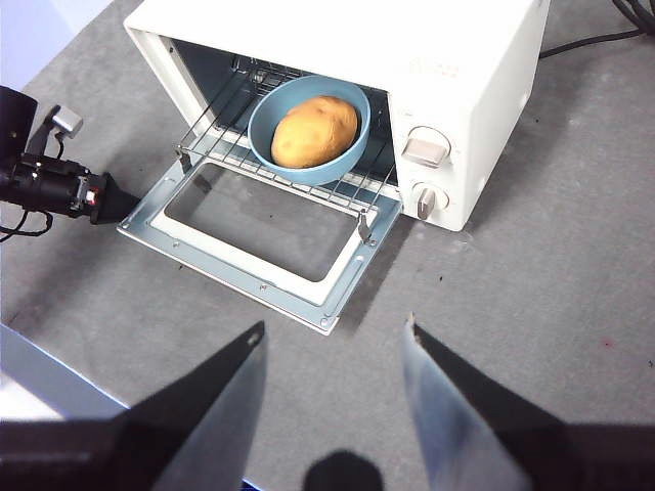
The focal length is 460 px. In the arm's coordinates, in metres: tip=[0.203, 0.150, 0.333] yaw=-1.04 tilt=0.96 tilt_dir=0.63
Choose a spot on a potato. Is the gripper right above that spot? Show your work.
Potato: pixel (314, 132)
Spot straight below the gripper: (385, 479)
Error right in the picture ≈ -0.044 m
Error up in the picture ≈ 0.266 m
Picture right, in the arm's axes = (cos(yaw), sin(yaw)) = (cos(-1.04), sin(-1.04)) = (0.506, -0.862)
Picture up, in the arm's axes = (-sin(yaw), cos(yaw)) = (0.862, 0.506)
Move = error right * picture right + error up * picture up = -0.044 * (0.506, -0.862) + 0.266 * (0.862, 0.506) = (0.207, 0.173) m
New position = tip + move = (0.203, 0.150) + (0.207, 0.173) = (0.410, 0.323) m
Length of the move = sqrt(0.207^2 + 0.173^2) = 0.270 m
Lined up (within 0.02 m)? 0.270 >= 0.02, so no
